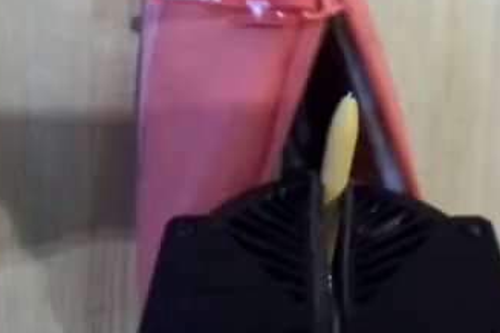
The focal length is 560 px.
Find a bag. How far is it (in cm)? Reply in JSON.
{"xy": [260, 43], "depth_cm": 19.0}
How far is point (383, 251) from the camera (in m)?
0.15
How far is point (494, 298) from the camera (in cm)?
13.5
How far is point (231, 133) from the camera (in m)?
0.20
